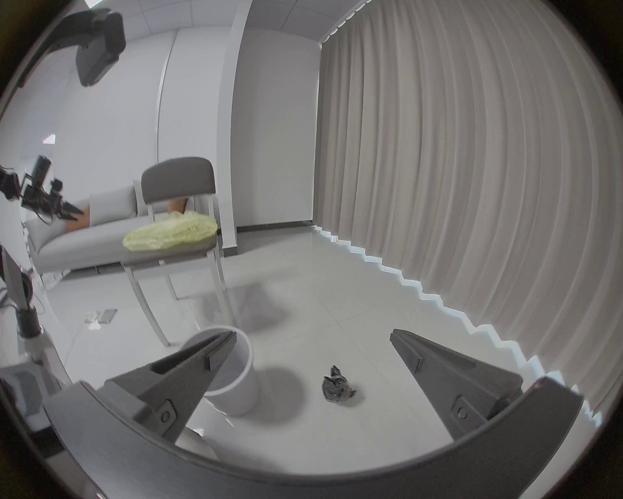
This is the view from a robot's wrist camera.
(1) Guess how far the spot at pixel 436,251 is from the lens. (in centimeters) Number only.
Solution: 88.3
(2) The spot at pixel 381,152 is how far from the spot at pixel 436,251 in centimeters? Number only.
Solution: 85.9
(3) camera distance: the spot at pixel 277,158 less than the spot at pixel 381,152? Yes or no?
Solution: no
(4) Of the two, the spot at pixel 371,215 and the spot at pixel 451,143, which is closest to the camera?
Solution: spot at pixel 451,143
